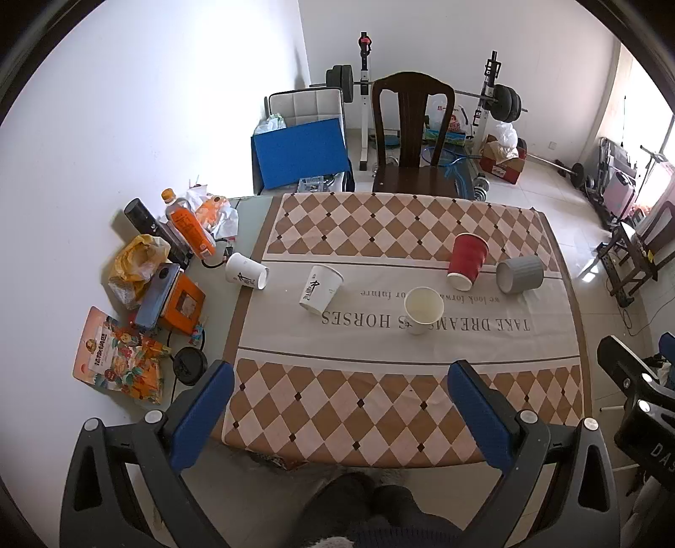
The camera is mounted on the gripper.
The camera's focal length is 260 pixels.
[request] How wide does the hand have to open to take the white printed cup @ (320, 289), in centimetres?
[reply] 6.3cm
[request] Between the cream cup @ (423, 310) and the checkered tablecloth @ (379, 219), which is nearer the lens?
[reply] The cream cup
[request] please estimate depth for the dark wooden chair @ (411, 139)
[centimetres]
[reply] 116.3cm
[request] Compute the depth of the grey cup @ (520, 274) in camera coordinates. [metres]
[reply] 0.475m
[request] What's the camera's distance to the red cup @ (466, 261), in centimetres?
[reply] 51.3cm
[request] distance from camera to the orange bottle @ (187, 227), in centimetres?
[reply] 55.1cm
